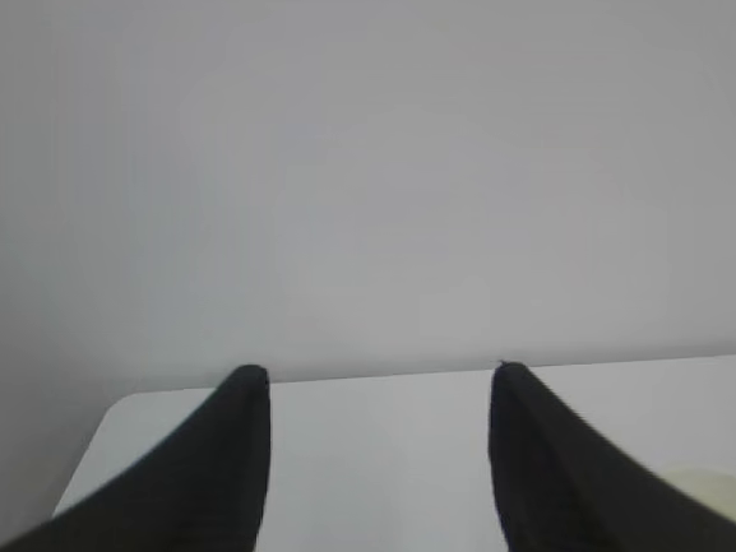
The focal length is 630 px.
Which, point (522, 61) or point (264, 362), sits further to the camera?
point (264, 362)

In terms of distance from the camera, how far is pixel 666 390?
0.581m

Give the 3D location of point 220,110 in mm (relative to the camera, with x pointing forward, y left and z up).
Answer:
(503, 120, 134)

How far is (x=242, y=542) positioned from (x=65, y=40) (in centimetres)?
48.6

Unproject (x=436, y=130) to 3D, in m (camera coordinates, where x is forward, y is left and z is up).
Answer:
(0.507, -0.056, 0.119)

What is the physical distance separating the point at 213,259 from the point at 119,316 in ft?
0.416

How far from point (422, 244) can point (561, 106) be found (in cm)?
16.7

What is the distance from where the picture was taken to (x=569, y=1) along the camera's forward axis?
0.445m

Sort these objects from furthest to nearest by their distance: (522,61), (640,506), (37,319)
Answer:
1. (37,319)
2. (522,61)
3. (640,506)

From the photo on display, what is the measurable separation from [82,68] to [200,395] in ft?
1.104

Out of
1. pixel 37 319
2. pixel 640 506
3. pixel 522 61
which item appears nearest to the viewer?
pixel 640 506

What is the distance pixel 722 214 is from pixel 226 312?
1.521 ft

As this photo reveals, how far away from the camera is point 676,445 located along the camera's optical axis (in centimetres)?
53.3

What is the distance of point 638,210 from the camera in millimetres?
545

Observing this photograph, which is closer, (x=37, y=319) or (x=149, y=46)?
(x=149, y=46)

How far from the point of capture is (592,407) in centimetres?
57.6

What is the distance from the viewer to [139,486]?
0.256 ft

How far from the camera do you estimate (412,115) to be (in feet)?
1.639

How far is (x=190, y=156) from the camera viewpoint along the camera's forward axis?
1.732ft

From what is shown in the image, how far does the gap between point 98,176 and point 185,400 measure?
0.244 meters

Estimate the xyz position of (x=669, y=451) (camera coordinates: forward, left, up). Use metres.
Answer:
(0.529, -0.248, -0.144)

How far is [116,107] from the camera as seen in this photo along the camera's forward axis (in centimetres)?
50.5

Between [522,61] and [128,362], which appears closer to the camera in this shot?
[522,61]
